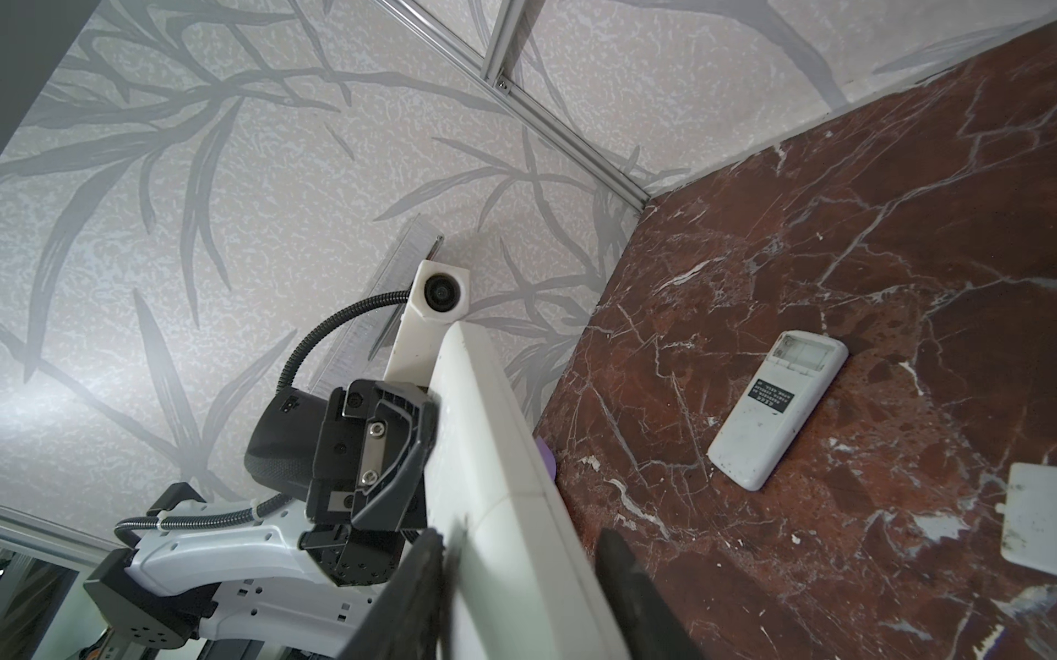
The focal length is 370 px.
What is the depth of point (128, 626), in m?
0.314
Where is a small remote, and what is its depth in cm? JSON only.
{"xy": [805, 358], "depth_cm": 31.3}
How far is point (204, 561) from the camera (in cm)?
30.7
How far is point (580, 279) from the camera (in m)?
0.824
